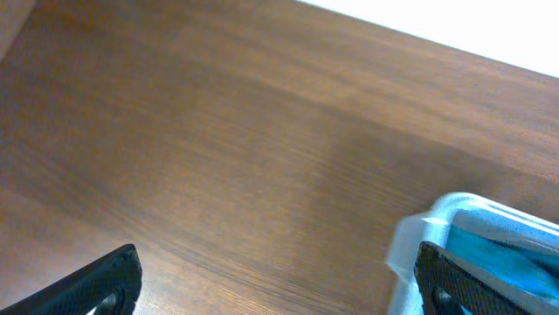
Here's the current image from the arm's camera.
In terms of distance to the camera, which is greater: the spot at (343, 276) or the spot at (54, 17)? the spot at (54, 17)
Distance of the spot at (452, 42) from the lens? 40.6 cm
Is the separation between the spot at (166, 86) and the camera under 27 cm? no
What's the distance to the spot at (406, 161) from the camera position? 38.4 cm
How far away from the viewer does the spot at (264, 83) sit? 41.7 cm
